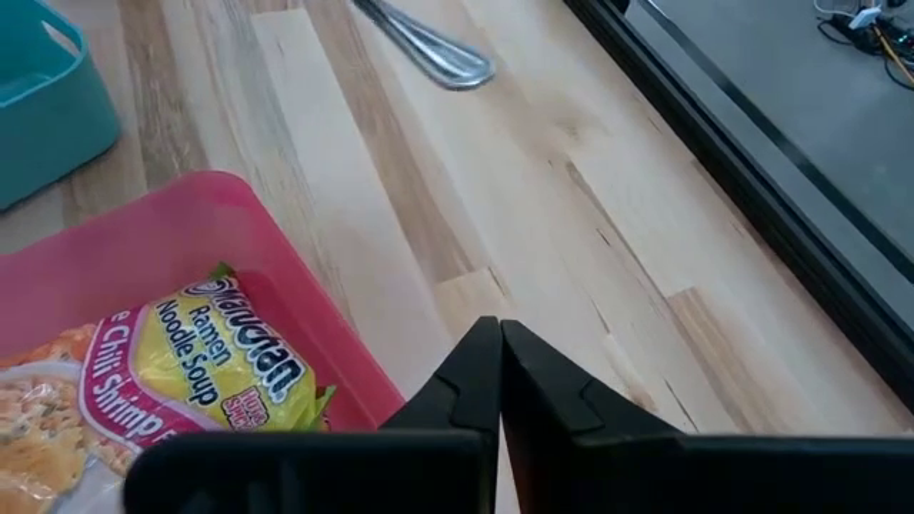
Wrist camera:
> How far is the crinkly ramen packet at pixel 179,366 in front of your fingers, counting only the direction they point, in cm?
Approx. 4.8 cm.
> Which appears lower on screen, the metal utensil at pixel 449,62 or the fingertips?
The fingertips.
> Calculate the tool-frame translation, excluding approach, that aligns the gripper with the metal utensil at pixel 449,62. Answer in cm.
1.8 cm to the left, 7.3 cm up.
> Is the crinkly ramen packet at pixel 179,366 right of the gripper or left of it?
Left.
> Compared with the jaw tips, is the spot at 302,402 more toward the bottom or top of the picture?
Bottom.
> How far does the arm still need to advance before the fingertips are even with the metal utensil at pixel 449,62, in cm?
Approx. 29.7 cm.
